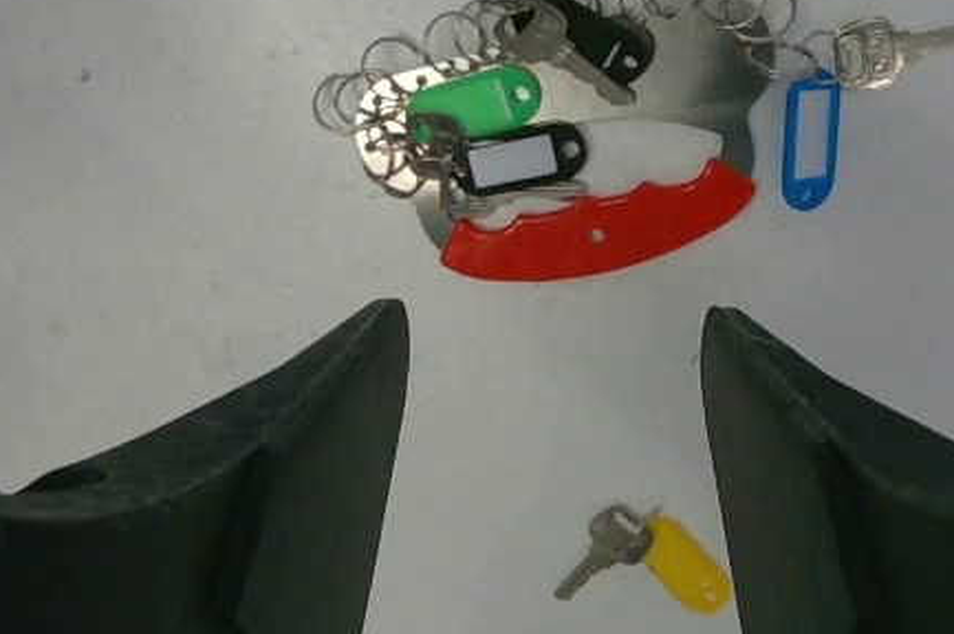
> In standard image pixel coordinates, would the check x(the green-capped key at pixel <494, 102>) > x(the blue-capped key at pixel <811, 97>) pass?
no
> Were this image turned on its side clockwise, would the green-capped key at pixel <494, 102> be shown above or below the yellow tag at pixel <675, 560>?
above
